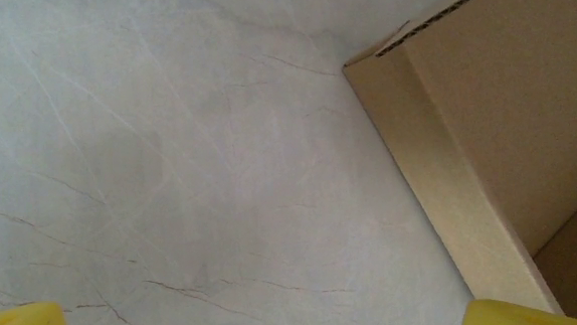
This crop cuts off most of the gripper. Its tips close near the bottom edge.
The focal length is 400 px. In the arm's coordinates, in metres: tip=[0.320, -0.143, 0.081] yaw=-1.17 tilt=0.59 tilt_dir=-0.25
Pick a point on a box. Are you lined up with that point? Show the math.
Box: pixel (473, 94)
Where the gripper would land: (200, 266)
Error right in the picture ≈ 0.132 m
Error up in the picture ≈ 0.072 m
Picture right, in the arm's axes = (cos(yaw), sin(yaw)) = (cos(-1.17), sin(-1.17)) = (0.390, -0.921)
Picture up, in the arm's axes = (-sin(yaw), cos(yaw)) = (0.921, 0.390)
Move = error right · picture right + error up · picture up = 0.132 · (0.390, -0.921) + 0.072 · (0.921, 0.390) = (0.118, -0.093) m
Target = tip + move = (0.320, -0.143) + (0.118, -0.093) = (0.438, -0.236) m
Length of the move = √(0.118² + (-0.093)²) = 0.150 m
Lined up (within 0.02 m)? 0.150 ≥ 0.02, so no
